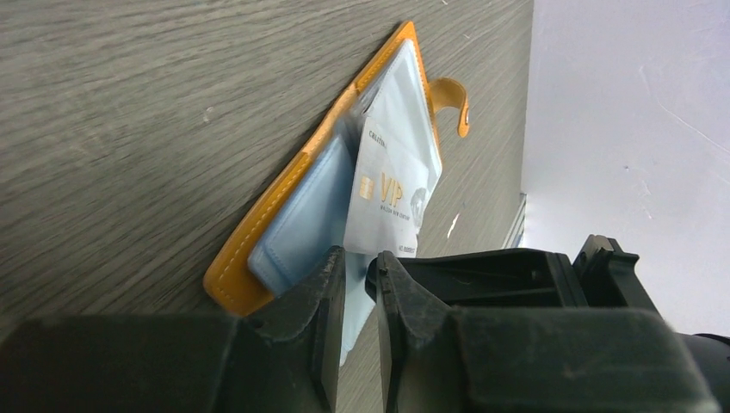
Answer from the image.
Which direction, left or right, is a sideways-moving arm going if it passes over the white credit card @ [388, 189] before the orange wallet @ [254, 236]?
left

Which direction, right or left, would you tug the orange wallet @ [254, 236] to get it nearer the middle of the image?
right

